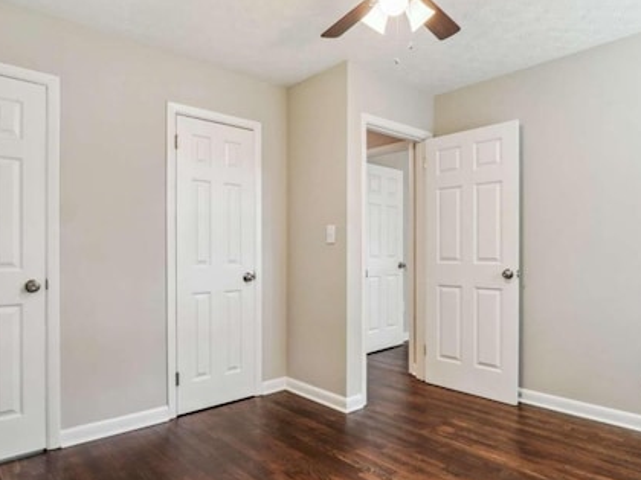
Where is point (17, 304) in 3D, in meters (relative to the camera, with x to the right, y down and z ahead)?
(-1.64, 0.35, 2.38)

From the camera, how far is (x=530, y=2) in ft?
8.09

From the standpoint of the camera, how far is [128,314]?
2.77 m

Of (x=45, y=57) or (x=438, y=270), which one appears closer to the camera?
(x=45, y=57)

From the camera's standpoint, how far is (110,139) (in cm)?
277

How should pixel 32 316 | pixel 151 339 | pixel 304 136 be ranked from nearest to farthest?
pixel 32 316
pixel 151 339
pixel 304 136

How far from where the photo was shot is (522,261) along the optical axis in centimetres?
330

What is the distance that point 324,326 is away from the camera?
327 cm

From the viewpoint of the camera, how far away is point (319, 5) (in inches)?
97.9

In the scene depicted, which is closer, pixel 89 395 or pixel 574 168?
pixel 89 395

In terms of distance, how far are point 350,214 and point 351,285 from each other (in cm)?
51

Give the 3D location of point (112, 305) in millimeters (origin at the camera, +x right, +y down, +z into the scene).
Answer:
(-1280, 409, 2705)

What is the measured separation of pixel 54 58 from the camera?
102 inches

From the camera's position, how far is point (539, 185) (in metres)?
3.25

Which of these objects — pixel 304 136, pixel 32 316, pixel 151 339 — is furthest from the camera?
pixel 304 136

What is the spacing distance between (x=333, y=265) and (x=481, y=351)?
4.39 ft

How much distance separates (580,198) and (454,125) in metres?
1.18

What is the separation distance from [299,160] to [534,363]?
7.70 feet

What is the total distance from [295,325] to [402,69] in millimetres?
2098

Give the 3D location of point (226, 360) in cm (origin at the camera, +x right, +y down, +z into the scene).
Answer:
(-70, 90, 323)

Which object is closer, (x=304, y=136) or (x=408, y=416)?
(x=408, y=416)

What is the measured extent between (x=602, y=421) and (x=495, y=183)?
5.83 ft

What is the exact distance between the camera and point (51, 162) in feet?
8.28
